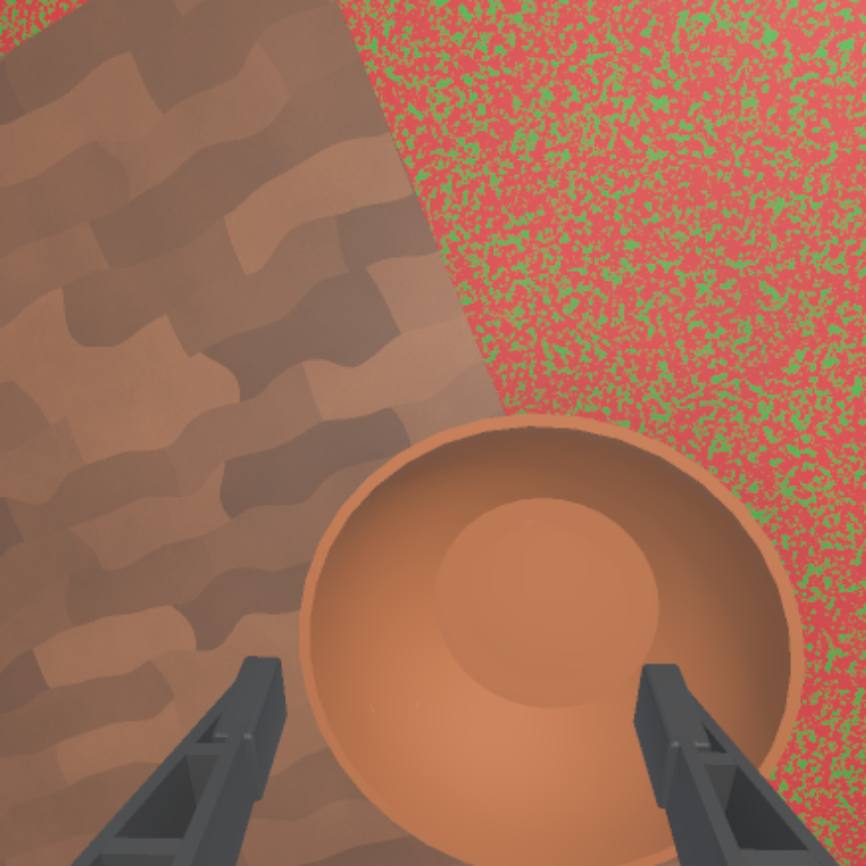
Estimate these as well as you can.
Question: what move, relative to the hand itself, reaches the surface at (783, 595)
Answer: right: 74 millimetres; up: 21 millimetres; forward: 9 millimetres

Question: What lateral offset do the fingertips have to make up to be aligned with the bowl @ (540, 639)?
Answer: right: 24 millimetres

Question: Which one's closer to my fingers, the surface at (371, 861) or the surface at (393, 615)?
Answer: the surface at (393, 615)

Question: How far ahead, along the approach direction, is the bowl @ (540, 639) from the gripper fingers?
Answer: about 46 millimetres

